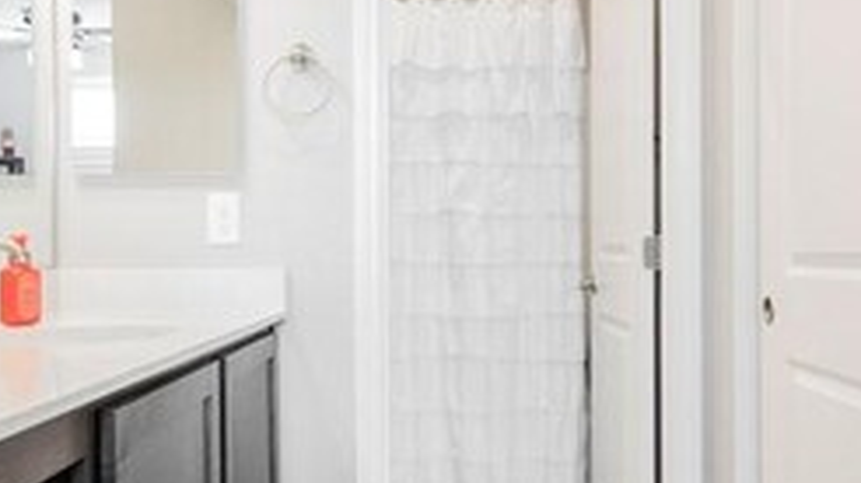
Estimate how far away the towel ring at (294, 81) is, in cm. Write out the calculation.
Opposite edges: (267, 106), (324, 62)
True span: about 16.7 cm
Span in pixels = sqrt((324 - 267)^2 + (106 - 62)^2) = 72 px
Focal length: about 960 px
Depth = focal length * true span / span in pixels = 960 * 16.7 / 72 = 222.7 cm
